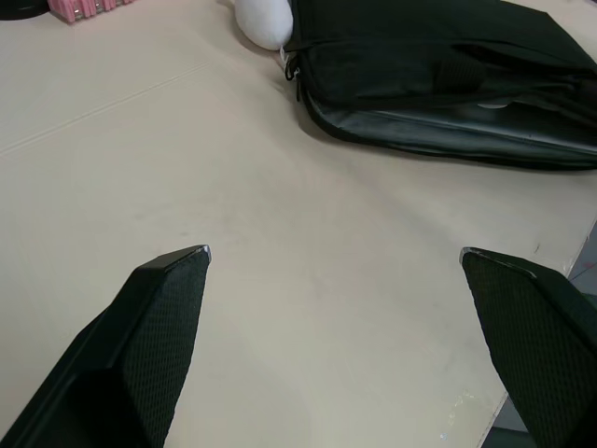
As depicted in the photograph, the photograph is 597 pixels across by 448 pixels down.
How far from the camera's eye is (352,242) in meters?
0.273

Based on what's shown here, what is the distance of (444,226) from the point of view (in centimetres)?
29.4

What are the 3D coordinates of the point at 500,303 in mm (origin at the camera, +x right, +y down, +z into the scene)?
(45, 18, 81)

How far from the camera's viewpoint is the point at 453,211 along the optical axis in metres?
0.305

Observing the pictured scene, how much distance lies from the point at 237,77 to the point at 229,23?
0.339 ft

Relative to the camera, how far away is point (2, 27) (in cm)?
36.6

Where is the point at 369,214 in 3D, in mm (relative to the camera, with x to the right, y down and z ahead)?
(56, -7, 292)

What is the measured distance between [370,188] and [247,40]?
23.7cm

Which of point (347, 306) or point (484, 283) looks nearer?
point (484, 283)

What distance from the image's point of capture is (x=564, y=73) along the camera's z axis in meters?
0.353

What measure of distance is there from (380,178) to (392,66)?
0.382ft

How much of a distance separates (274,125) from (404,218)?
144mm

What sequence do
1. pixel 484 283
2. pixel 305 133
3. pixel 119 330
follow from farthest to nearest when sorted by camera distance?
pixel 305 133 → pixel 484 283 → pixel 119 330

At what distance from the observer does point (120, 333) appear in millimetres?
61

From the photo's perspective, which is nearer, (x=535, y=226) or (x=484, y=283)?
(x=484, y=283)

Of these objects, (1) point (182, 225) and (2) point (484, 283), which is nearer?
(2) point (484, 283)

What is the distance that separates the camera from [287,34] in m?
0.395

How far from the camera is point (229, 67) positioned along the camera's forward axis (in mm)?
378

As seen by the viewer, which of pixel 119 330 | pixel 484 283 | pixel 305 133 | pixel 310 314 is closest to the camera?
pixel 119 330

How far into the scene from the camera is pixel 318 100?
12.70 inches

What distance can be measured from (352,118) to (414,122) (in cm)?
5.7

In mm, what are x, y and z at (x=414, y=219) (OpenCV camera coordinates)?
(93, -3, 294)

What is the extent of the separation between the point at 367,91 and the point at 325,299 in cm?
19.0
